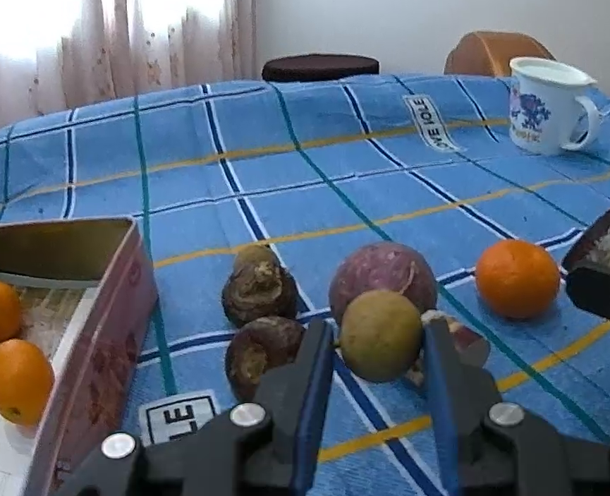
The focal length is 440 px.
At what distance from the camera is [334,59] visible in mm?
2130

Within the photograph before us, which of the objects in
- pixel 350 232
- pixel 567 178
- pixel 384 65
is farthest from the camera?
pixel 384 65

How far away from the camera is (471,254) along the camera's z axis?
0.863 feet

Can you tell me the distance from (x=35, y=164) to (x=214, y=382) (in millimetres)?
336

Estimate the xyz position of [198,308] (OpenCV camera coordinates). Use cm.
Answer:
(-6.0, 3.4, 23.3)

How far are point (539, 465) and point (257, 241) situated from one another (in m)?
0.243

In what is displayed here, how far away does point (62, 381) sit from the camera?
0.427 feet

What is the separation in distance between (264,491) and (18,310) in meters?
0.211

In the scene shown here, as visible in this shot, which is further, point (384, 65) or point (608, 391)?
point (384, 65)

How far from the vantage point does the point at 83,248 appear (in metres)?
0.239

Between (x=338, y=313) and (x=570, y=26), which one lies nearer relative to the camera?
(x=338, y=313)

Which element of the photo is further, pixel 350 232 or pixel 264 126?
pixel 264 126

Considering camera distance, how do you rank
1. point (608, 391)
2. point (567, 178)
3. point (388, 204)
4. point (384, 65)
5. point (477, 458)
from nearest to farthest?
point (477, 458) → point (608, 391) → point (388, 204) → point (567, 178) → point (384, 65)

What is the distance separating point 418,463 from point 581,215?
0.851 ft

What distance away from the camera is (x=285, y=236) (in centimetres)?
29.3

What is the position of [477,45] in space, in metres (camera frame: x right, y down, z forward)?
(0.625, -0.762, 1.393)

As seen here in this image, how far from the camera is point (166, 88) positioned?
5.544 ft

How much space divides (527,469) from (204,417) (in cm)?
14.2

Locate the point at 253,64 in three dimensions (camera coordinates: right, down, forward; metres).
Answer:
(-0.331, -1.064, 2.366)

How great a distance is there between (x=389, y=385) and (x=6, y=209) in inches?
15.14

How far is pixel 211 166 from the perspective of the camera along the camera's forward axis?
39.8 cm

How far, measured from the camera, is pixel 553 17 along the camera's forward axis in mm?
1960

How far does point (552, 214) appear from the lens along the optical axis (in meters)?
0.297
